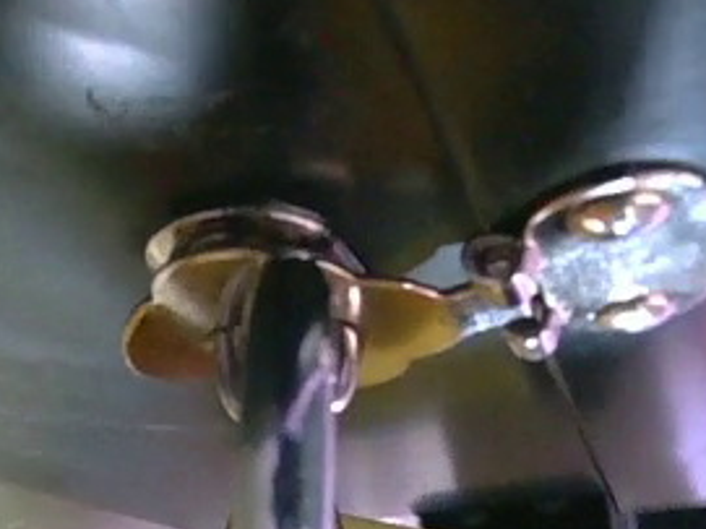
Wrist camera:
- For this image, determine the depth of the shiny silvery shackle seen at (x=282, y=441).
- Approx. 6.9 centimeters.
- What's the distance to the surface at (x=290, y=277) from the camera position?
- Approx. 7.3 centimeters.
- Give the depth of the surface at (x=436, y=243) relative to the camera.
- Approx. 8.0 centimeters.
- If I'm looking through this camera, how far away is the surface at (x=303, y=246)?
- Approx. 7.4 centimeters.
